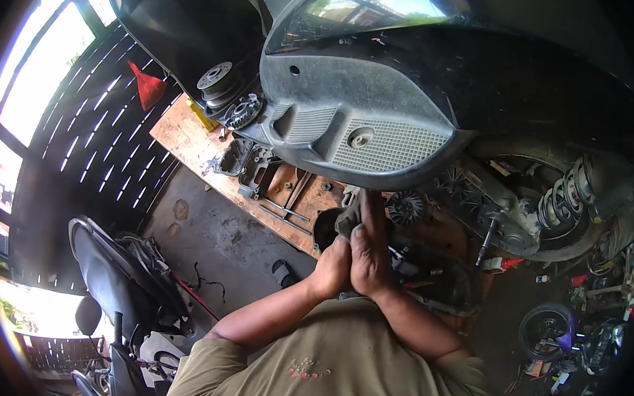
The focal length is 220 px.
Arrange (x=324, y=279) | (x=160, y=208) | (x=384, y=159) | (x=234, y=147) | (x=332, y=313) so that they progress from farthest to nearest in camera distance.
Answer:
(x=160, y=208), (x=234, y=147), (x=332, y=313), (x=324, y=279), (x=384, y=159)

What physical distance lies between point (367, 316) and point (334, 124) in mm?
317

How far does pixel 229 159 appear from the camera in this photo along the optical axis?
708 millimetres

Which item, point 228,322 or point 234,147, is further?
point 234,147

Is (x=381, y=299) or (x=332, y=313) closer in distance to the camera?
(x=381, y=299)

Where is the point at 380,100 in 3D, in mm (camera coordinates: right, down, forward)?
(62, -96, 196)

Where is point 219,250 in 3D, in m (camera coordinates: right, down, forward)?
(-0.660, 0.361, 1.364)

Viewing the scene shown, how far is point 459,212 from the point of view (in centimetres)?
41.3

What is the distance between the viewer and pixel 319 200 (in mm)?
667

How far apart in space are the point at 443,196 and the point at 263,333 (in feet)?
1.443

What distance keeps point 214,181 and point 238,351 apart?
1.977 ft

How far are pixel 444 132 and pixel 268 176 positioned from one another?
0.609 metres

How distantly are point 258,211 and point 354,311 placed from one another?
43.5 cm

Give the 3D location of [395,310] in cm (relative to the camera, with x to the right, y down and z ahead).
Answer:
(11.6, 16.9, 28.3)

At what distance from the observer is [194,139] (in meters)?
0.813

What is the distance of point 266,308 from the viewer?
12.11 inches

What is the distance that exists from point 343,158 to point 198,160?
74.3cm

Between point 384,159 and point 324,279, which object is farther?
point 324,279

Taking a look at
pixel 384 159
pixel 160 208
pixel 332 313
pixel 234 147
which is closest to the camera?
pixel 384 159

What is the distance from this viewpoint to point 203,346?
0.248 meters

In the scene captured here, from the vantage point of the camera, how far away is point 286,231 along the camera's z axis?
641 mm

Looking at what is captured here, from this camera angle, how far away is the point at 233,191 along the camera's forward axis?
694 mm

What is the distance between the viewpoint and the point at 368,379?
0.184 m
